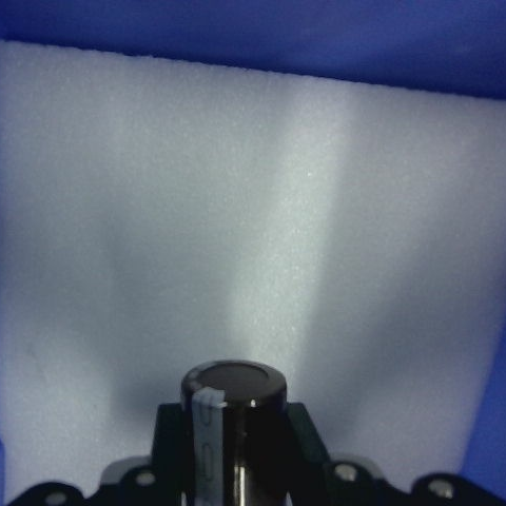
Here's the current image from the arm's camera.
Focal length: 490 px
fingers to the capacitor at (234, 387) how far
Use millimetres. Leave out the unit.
33
